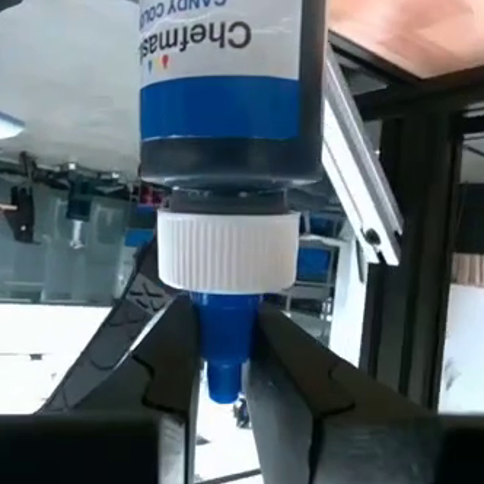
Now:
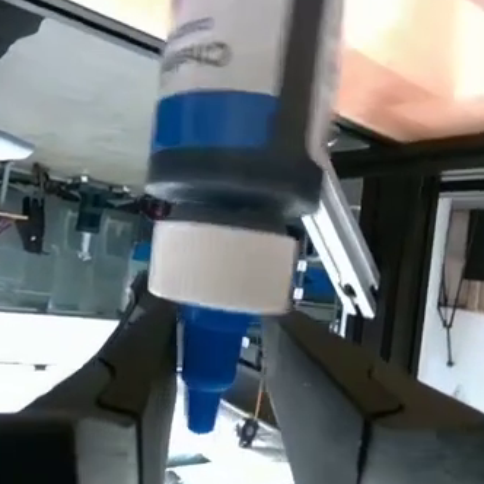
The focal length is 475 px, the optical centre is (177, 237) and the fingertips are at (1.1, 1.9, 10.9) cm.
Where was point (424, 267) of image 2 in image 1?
[450, 211]
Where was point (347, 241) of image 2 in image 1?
[371, 184]
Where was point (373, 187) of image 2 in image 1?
[393, 130]
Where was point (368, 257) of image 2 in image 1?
[391, 201]
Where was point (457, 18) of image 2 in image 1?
out of view
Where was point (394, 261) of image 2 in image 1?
[418, 208]
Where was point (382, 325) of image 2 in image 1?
[407, 276]
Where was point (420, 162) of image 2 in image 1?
[444, 97]
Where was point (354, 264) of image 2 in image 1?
[378, 208]
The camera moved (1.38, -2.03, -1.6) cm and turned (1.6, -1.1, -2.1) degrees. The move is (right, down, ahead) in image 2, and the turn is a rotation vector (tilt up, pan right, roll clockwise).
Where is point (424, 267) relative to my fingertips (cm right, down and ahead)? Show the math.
Same point in image 1: (450, 211)
Lens distortion: small
Corrected for the turn = (450, 211) rotated by (-1.6, 1.1, 2.1) degrees = (463, 234)
Disparity in x = 463 - 424 = 39 px
Pixels from centre = 463 - 177 = 286 px
Depth = (focal length * move right - pixels from centre * move ahead) / disparity = (475 * 1.38 - 286 * (-1.6)) / 39 = (655.5 - (-457.6)) / 39 = 1113.1 / 39 = 28.5 cm
Right of the camera ≈ 15.0 cm
Down from the camera ≈ 1.8 cm
Offset = (right, down, depth) - fingertips = (15.0, 1.8, 28.5) - (1.1, 1.9, 10.9) = (13.9, -0.1, 17.6) cm
Between the fingers? no
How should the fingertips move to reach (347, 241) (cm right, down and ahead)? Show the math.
Same point in image 1: (371, 184)
Lens distortion: small
Corrected for the turn = (371, 184) rotated by (-1.6, 1.1, 2.1) degrees = (383, 204)
Disparity in y = 204 - 241 = -37 px
Pixels from centre = 204 - 237 = -33 px
Depth = (focal length * move down - pixels from centre * move ahead) / disparity = (475 * (-2.03) - (-33) * (-1.6)) / (-37) = (-964.25 - 52.8) / (-37) = -1017.05 / (-37) = 27.5 cm
Right of the camera = (x - centre x) * depth / focal length = (347 - 177) * 27.5 / 475 = 9.8 cm
Down from the camera = (y - centre y) * depth / focal length = (241 - 237) * 27.5 / 475 = 0.2 cm
Offset = (right, down, depth) - fingertips = (9.8, 0.2, 27.5) - (1.1, 1.9, 10.9) = (8.7, -1.7, 16.6) cm
Between the fingers? no
